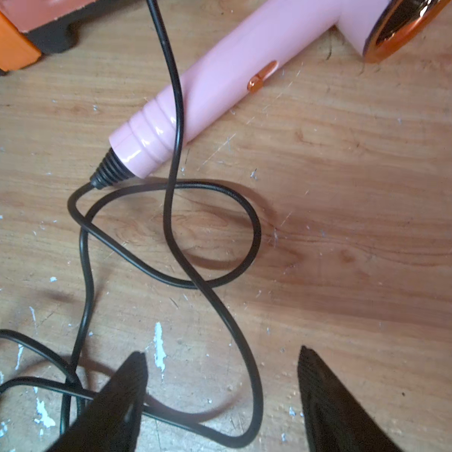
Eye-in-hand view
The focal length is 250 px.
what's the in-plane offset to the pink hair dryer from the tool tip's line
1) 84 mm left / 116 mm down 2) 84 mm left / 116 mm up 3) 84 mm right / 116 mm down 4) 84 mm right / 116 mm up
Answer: 4
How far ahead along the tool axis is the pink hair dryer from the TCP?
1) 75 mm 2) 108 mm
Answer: 2
